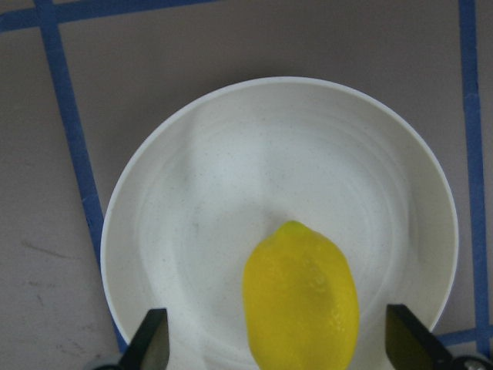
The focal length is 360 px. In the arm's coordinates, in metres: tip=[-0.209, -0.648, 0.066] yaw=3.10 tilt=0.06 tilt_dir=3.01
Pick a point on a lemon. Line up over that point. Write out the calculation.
Lemon: pixel (300, 300)
Going straight down, the gripper lands at: (270, 300)
Gap right in the image ≈ 0.014 m
Gap up in the image ≈ 0.002 m
Image right, in the arm's axes = (cos(yaw), sin(yaw)) = (cos(3.10), sin(3.10)) = (-0.999, 0.042)
Image up, in the arm's axes = (-sin(yaw), cos(yaw)) = (-0.042, -0.999)
Move = gap right × image right + gap up × image up = 0.014 × (-0.999, 0.042) + 0.002 × (-0.042, -0.999) = (-0.014, -0.001) m
Target = tip + move = (-0.209, -0.648) + (-0.014, -0.001) = (-0.223, -0.649) m
Distance to move = √((-0.014)² + (-0.001)²) = 0.014 m
Already lined up (within 0.02 m)? 0.014 < 0.02, so yes
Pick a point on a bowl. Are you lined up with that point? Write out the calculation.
Bowl: pixel (263, 153)
Going straight down, the gripper lands at: (270, 300)
Gap right in the image ≈ 0.002 m
Gap up in the image ≈ 0.069 m
Image right, in the arm's axes = (cos(yaw), sin(yaw)) = (cos(3.10), sin(3.10)) = (-0.999, 0.042)
Image up, in the arm's axes = (-sin(yaw), cos(yaw)) = (-0.042, -0.999)
Move = gap right × image right + gap up × image up = 0.002 × (-0.999, 0.042) + 0.069 × (-0.042, -0.999) = (-0.005, -0.069) m
Target = tip + move = (-0.209, -0.648) + (-0.005, -0.069) = (-0.214, -0.717) m
Distance to move = √((-0.005)² + (-0.069)²) = 0.069 m
Lined up (within 0.02 m)? 0.069 ≥ 0.02, so no
